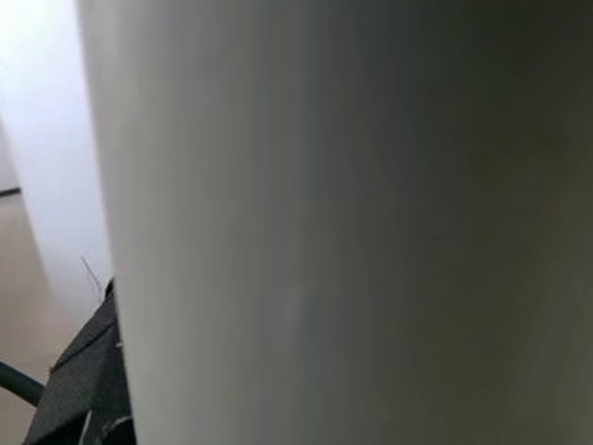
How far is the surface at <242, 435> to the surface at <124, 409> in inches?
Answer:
Approximately 0.6 in.
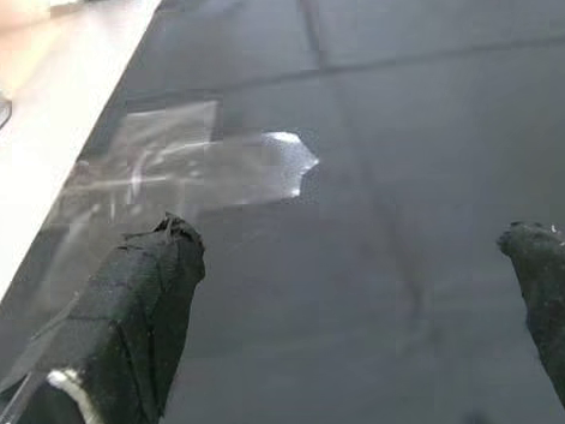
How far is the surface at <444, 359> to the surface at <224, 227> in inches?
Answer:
Approximately 5.0 in.
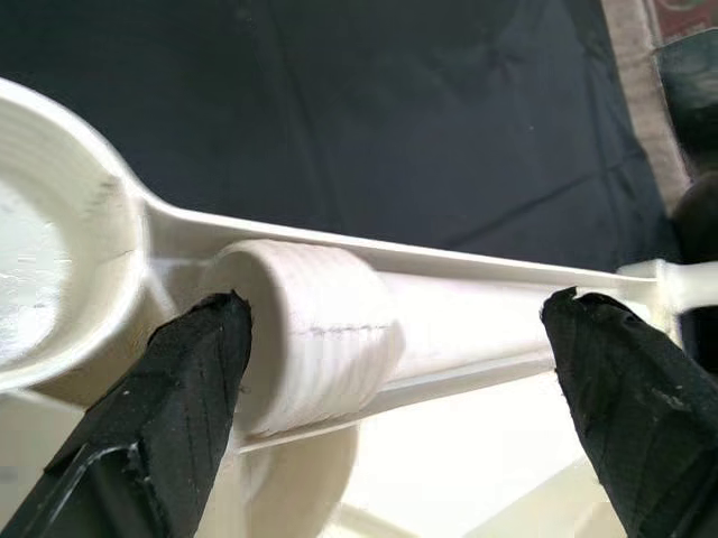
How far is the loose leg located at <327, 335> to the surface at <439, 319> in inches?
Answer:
Approximately 2.2 in.
